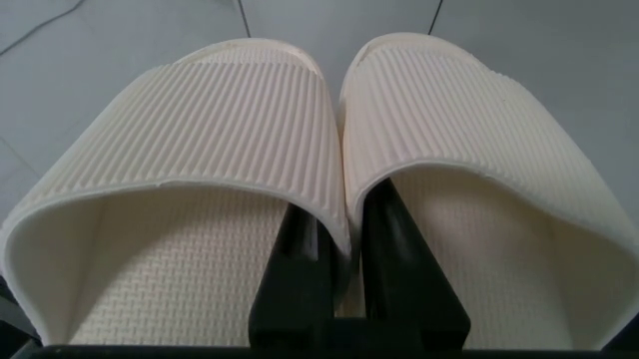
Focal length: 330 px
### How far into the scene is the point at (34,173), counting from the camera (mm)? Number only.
693

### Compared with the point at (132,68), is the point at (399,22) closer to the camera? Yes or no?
yes

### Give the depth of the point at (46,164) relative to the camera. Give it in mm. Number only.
693

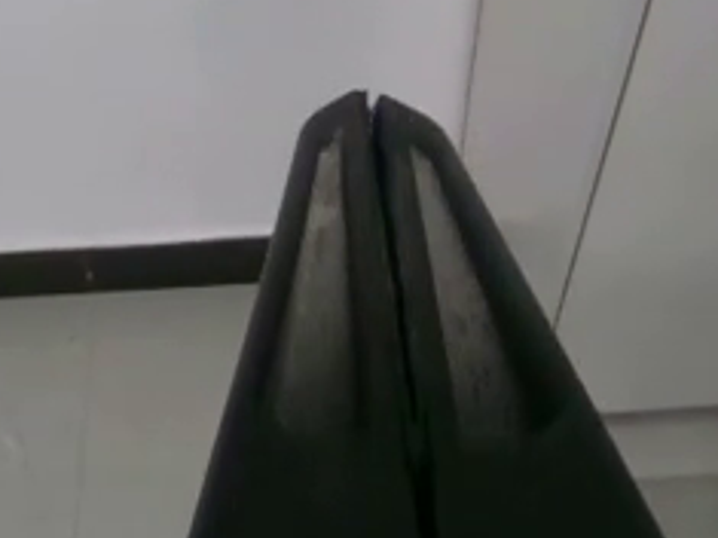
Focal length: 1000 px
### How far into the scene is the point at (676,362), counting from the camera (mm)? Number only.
686

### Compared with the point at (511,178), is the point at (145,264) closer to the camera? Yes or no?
no

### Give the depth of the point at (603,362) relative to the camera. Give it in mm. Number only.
671

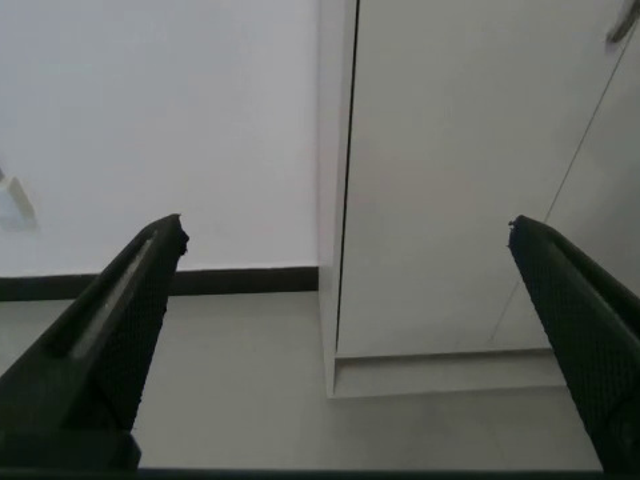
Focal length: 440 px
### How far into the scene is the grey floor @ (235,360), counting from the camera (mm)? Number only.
700

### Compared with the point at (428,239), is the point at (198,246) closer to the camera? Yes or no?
no

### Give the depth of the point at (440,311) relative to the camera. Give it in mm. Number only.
527

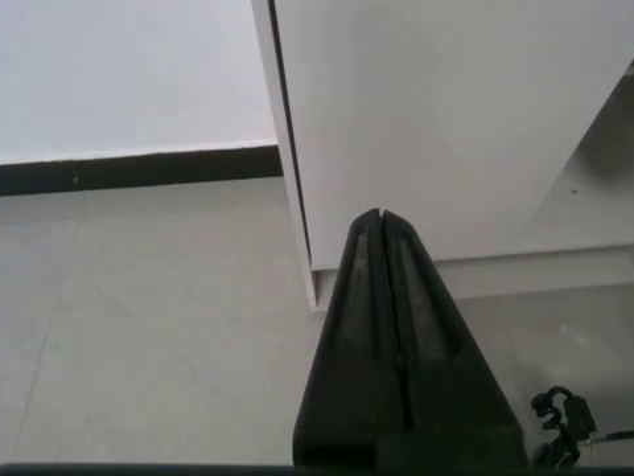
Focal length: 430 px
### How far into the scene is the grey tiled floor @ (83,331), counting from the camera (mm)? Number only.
539

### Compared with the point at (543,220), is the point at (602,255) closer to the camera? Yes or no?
no

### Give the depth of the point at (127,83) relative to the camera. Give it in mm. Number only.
515

